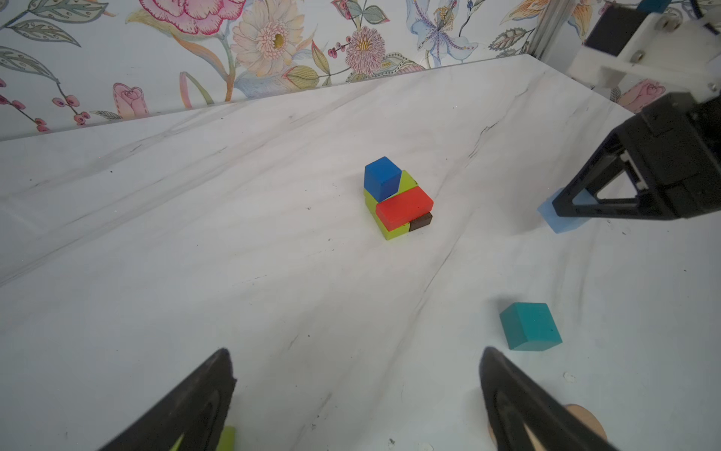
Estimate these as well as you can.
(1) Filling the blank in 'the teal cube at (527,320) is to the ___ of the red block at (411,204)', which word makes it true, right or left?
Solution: Right
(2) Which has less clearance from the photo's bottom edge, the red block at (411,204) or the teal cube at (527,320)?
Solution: The teal cube
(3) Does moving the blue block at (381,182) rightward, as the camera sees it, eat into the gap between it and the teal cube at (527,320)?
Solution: Yes
